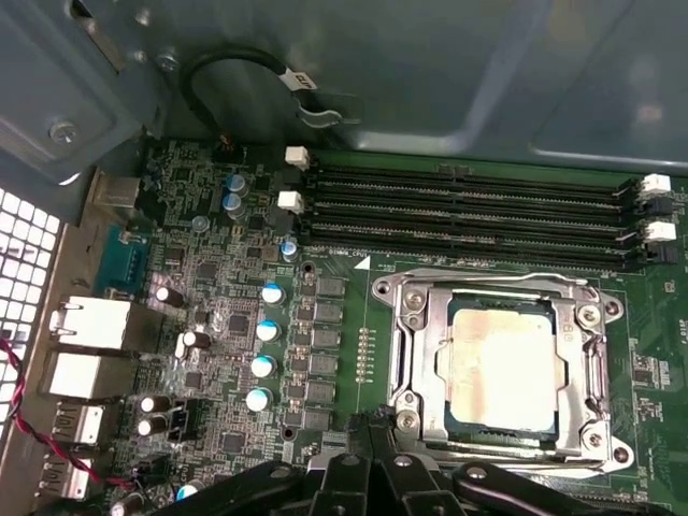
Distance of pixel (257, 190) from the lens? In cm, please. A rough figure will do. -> Approximately 19 centimeters.
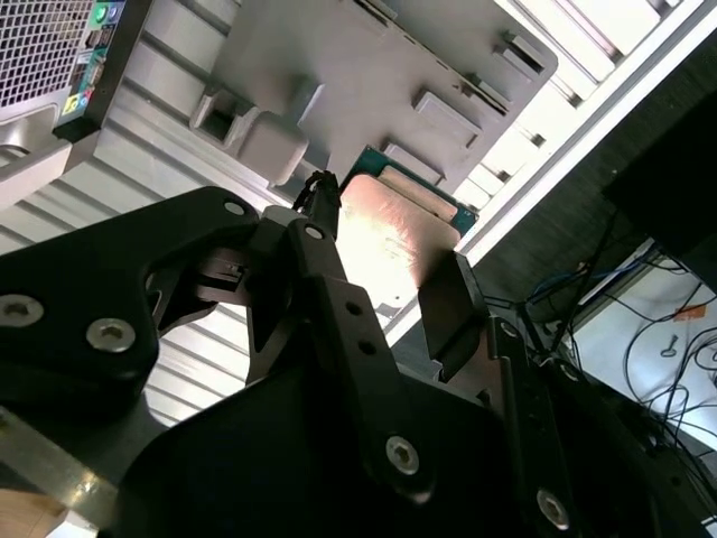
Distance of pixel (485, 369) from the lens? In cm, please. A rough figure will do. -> Approximately 11 centimeters.
